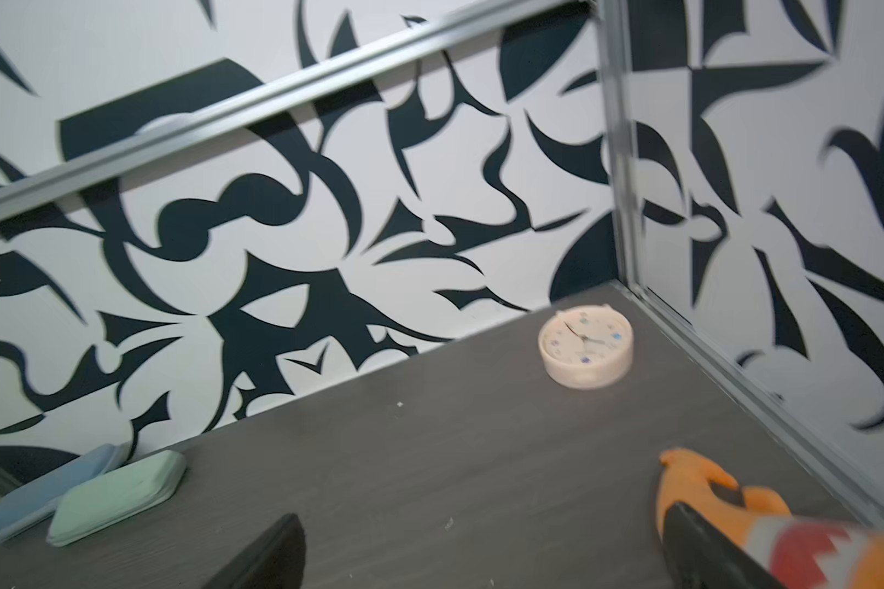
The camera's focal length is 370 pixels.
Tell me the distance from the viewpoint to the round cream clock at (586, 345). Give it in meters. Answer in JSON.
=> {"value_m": 0.492}
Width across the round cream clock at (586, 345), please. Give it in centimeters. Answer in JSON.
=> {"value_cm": 12.2}
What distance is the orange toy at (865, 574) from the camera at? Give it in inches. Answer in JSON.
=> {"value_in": 7.8}
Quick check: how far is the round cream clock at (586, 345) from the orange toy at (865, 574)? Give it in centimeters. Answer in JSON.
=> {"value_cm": 31.7}
